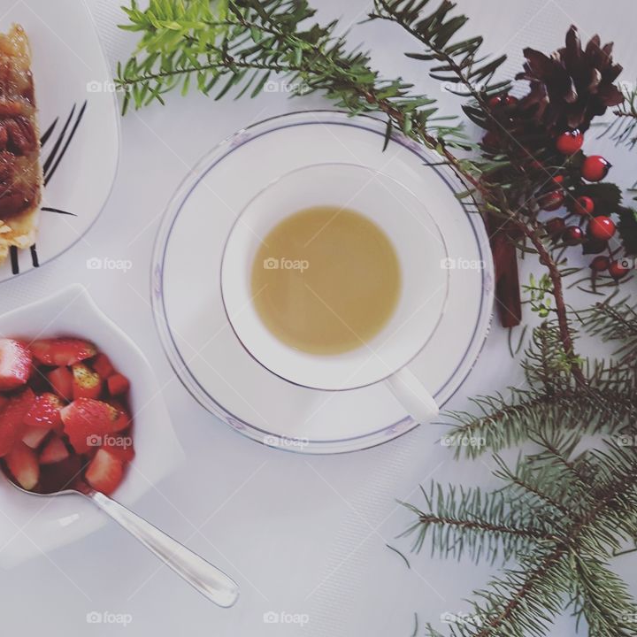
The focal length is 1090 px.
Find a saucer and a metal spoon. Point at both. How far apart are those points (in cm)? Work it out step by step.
Saucer: at (212, 328), depth ≈ 49.0 cm
Metal spoon: at (154, 543), depth ≈ 48.5 cm
Gap across the image ≈ 9.9 cm
Depth gap = 49.0 - 48.5 = 0.5 cm
Distance = √(gap across the image² + depth gap²) = √(9.9² + 0.5²) = 9.9 cm
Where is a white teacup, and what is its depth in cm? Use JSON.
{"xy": [412, 291], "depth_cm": 47.7}
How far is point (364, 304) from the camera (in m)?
0.486
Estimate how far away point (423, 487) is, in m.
0.518
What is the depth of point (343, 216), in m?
0.481
